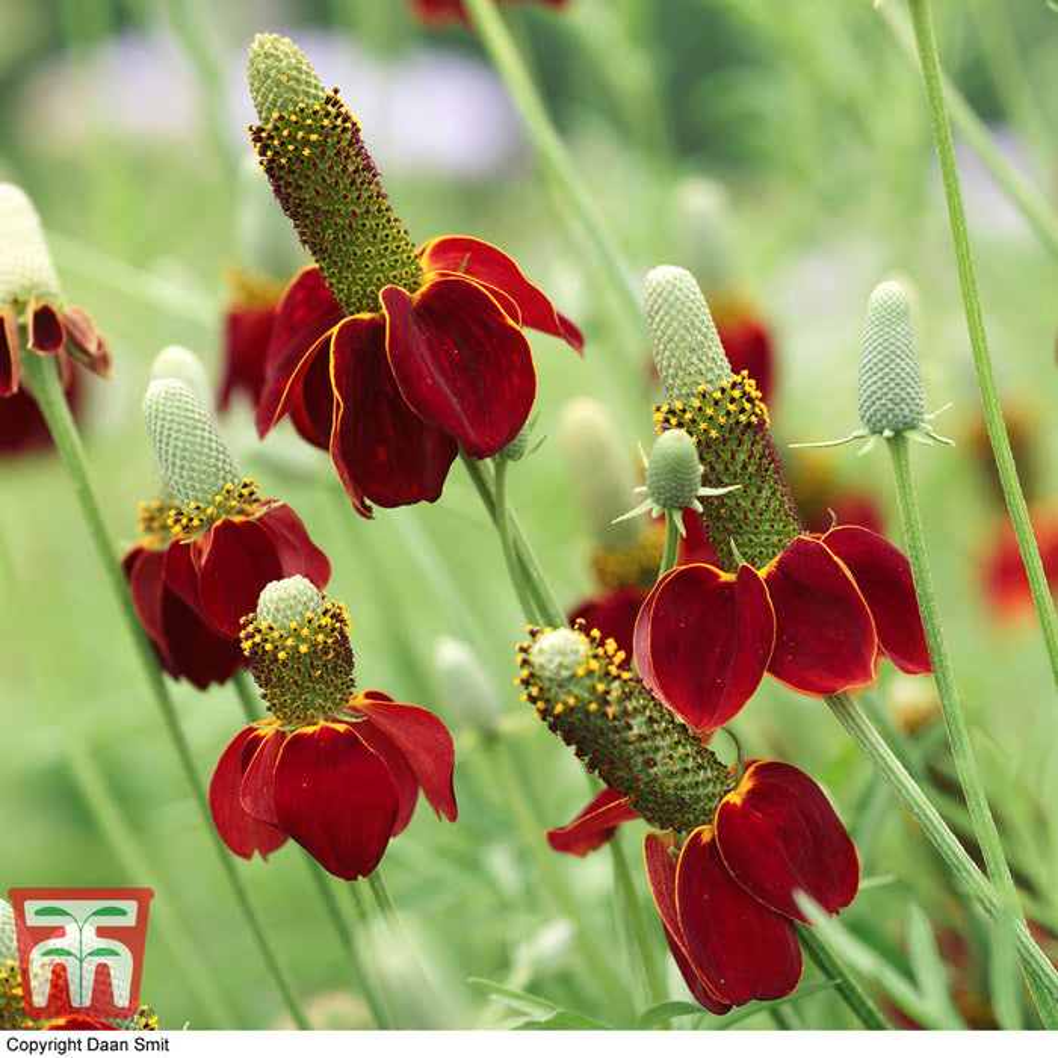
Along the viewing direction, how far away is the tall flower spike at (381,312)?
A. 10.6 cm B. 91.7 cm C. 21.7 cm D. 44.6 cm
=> C.
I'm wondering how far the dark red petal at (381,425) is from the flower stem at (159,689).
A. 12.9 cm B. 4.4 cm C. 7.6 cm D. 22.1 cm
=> B.
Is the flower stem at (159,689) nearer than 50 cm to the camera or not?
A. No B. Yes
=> B.
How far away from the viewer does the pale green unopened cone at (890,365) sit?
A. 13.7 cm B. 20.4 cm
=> B.
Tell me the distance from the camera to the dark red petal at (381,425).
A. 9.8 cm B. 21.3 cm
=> B.
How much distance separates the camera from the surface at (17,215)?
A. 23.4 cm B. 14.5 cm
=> A.
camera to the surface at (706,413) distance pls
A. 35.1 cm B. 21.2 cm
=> B.
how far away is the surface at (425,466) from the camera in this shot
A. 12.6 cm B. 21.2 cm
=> B.
